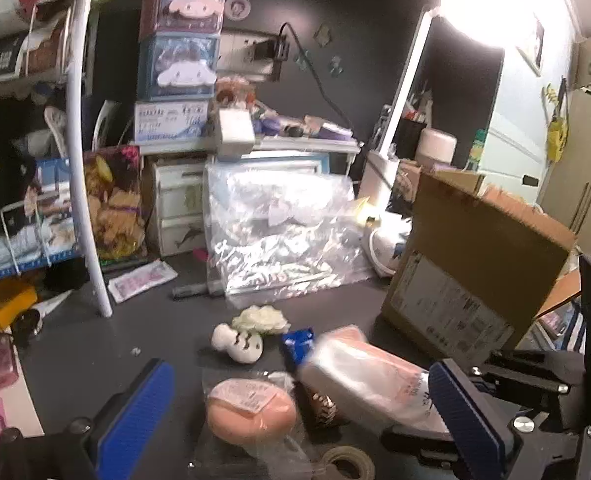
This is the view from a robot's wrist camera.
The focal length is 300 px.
Q1. Give the pixel coordinates of a tape roll.
A1. (345, 471)

Q2. Where in the image can you see a cardboard box?
A2. (476, 264)

Q3. Where in the image do you see the bagged pink sponge, and how far from the camera (in cm)?
A3. (249, 410), 18.1 cm

Q4. Depth to point (408, 179), please.
A4. 65.1 cm

